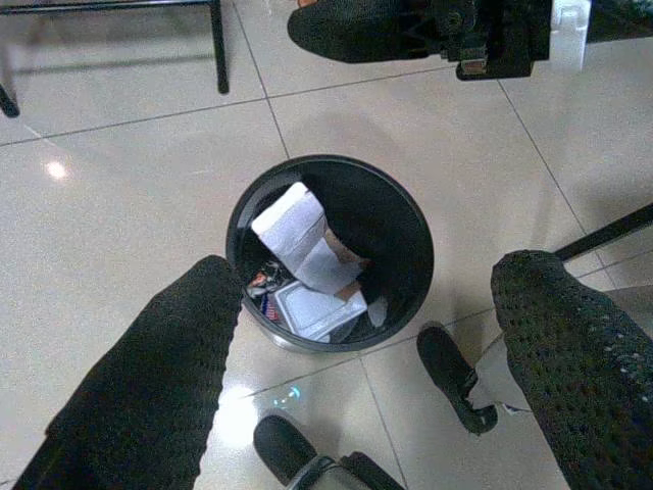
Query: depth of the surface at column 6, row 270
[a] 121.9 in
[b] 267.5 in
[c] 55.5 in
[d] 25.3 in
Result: [d]
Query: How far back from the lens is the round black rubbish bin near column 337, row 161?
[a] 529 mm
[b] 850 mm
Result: [a]
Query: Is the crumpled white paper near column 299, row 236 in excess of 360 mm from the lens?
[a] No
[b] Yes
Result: [b]
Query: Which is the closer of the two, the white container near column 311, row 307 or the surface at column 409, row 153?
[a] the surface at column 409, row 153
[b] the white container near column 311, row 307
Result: [b]
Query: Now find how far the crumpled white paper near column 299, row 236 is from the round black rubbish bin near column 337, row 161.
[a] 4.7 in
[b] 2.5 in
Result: [a]
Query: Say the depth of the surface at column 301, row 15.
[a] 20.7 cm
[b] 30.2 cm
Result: [a]
